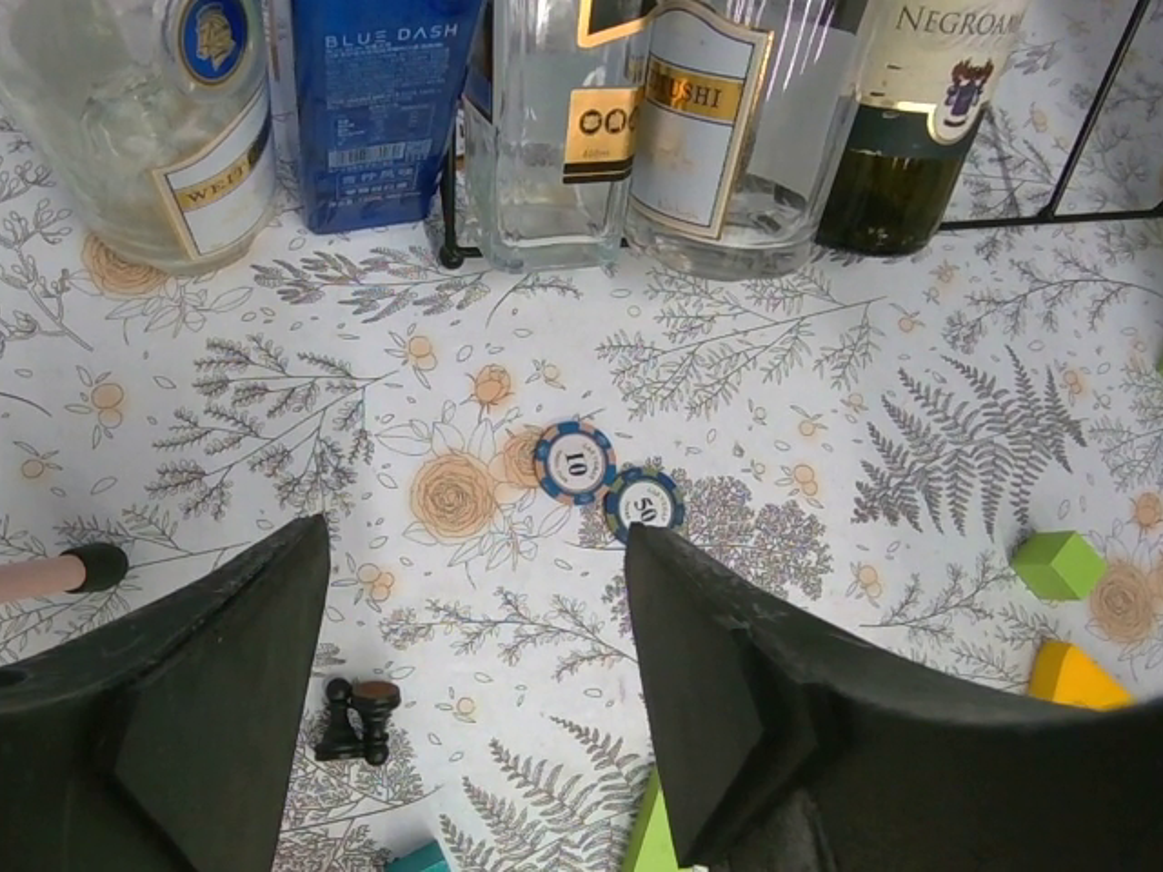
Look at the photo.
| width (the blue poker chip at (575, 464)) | 39mm |
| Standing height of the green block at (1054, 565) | 25mm |
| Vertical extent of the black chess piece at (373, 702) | 18mm |
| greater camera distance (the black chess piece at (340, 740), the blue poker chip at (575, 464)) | The blue poker chip |
